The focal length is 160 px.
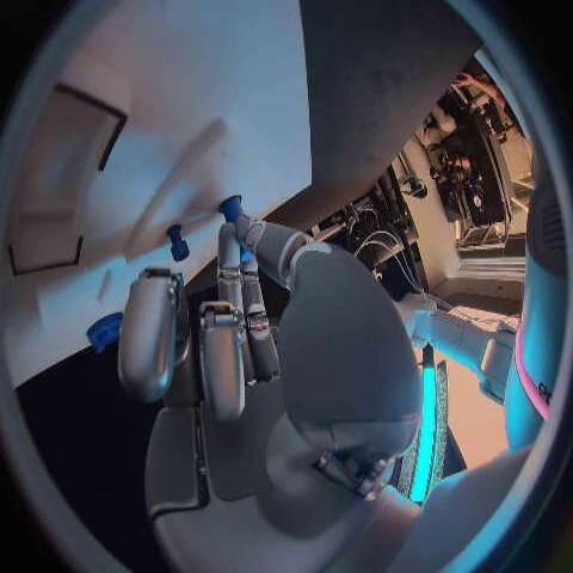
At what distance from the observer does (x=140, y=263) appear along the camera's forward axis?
0.108 meters

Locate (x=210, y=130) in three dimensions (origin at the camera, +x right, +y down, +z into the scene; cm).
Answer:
(-3.6, -6.3, 6.1)

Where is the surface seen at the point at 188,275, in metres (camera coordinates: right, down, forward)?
(-0.149, -0.014, 0.228)

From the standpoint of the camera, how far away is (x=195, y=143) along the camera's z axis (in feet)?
0.205

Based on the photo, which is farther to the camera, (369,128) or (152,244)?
(369,128)

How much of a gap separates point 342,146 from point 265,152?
0.109 metres

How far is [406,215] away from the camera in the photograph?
46.6 centimetres

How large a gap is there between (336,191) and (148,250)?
34.0 cm

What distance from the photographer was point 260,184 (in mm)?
135

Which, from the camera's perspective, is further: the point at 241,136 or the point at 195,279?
the point at 195,279

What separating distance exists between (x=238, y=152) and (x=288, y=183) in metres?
0.093

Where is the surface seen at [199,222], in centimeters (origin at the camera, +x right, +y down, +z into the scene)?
(-7.1, -4.4, 12.3)

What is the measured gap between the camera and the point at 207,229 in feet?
0.469

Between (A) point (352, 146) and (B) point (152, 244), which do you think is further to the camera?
(A) point (352, 146)

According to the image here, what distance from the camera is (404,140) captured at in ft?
0.647

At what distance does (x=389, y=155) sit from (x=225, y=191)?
343 mm

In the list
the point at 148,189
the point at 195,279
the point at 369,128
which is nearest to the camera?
the point at 148,189

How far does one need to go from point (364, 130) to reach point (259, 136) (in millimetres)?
139

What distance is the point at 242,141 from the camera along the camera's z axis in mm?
80

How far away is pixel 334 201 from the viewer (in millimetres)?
387

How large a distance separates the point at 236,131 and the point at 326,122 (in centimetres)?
8.0

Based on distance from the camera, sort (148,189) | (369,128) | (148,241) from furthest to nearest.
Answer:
(369,128) > (148,241) > (148,189)

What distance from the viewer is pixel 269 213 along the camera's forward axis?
0.706 ft
